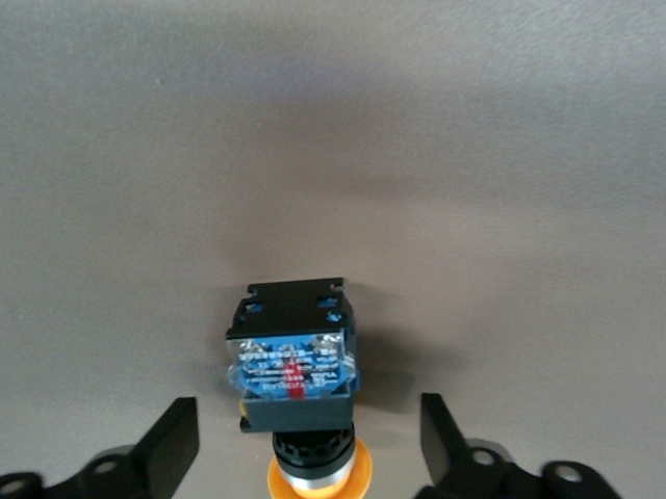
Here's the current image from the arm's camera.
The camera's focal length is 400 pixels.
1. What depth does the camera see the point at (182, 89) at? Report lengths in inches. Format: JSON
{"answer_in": 4}
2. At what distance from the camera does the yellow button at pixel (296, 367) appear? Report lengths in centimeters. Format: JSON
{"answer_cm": 11}
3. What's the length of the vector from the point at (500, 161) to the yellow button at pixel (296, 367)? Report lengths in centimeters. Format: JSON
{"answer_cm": 8}
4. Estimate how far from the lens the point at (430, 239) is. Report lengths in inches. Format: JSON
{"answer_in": 5}
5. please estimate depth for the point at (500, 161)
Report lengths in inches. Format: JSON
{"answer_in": 4}
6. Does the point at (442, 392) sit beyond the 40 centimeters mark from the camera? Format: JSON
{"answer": false}
